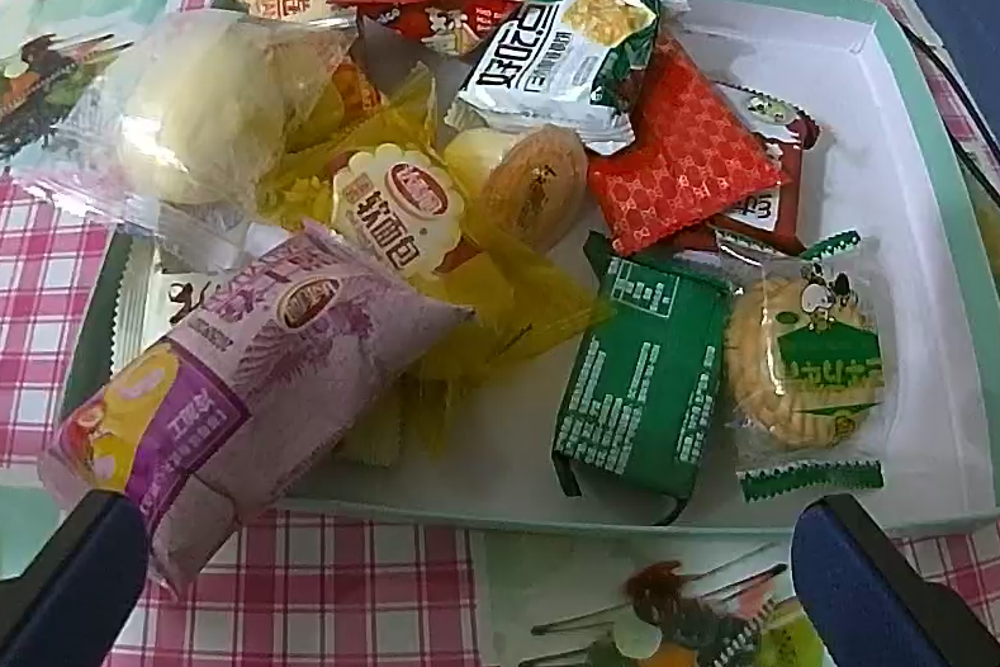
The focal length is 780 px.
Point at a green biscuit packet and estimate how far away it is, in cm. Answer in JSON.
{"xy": [635, 417], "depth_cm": 20.4}
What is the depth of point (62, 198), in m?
0.21
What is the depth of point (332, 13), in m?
0.27
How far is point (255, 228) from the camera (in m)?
0.23
